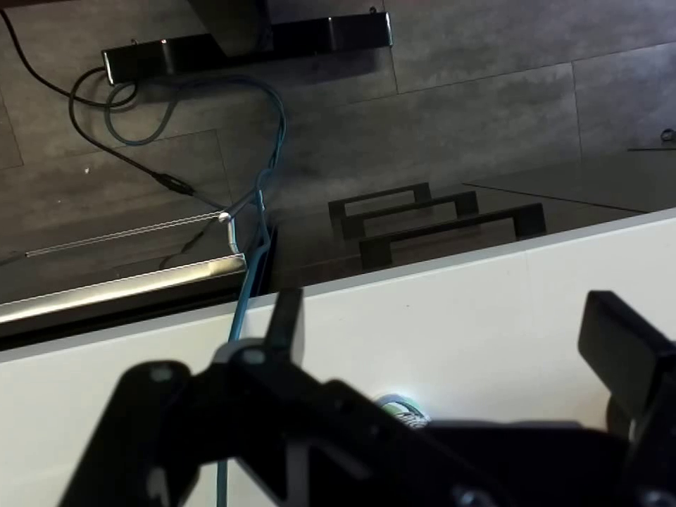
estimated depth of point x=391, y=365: 1.7 ft
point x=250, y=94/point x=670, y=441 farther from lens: point x=250, y=94
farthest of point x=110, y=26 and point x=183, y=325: point x=110, y=26
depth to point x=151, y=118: 5.0 ft
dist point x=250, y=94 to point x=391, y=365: 3.9 ft
